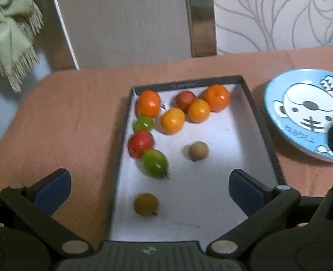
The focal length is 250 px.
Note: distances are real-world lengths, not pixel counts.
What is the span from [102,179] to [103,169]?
1.7 cm

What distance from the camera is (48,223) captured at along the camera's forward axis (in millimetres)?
72

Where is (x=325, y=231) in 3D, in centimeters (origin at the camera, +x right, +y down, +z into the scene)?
(4.9, 3.0, 6.3)

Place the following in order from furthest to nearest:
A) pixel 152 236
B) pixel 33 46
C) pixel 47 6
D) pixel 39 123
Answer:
pixel 33 46 → pixel 47 6 → pixel 39 123 → pixel 152 236

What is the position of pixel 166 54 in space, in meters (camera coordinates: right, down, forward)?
(0.000, -0.187, 0.564)

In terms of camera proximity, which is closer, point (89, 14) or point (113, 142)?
point (113, 142)

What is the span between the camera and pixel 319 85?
14.73 inches

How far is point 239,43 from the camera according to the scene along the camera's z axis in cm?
60.5

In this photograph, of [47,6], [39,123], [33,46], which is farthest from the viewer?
[33,46]

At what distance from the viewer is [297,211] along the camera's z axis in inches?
3.39

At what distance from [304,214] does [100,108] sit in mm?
386

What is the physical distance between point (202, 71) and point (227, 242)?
434 millimetres

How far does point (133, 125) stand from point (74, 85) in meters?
0.222

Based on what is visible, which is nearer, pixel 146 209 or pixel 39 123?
pixel 146 209

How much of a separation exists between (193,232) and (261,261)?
20.4cm

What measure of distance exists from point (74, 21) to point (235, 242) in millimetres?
563

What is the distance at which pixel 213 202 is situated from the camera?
0.270 metres

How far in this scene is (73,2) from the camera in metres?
0.465

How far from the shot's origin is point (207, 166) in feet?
1.005

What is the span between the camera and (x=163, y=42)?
0.543 meters

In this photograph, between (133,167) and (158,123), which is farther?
(158,123)

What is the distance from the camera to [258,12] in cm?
54.4

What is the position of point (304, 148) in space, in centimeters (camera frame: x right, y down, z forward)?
(16.4, 1.8, 26.7)
